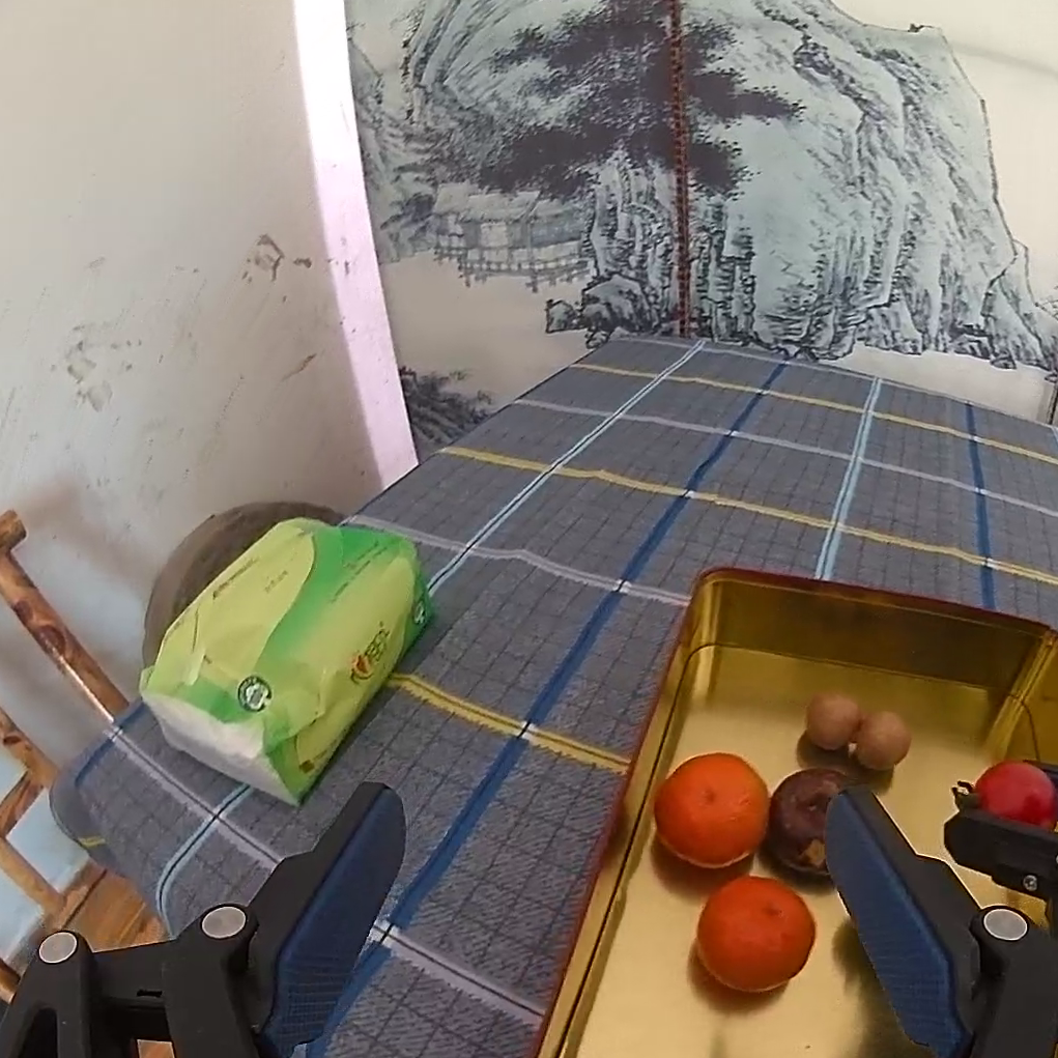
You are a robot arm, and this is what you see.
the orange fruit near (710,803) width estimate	39 millimeters
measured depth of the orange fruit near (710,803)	206 millimeters
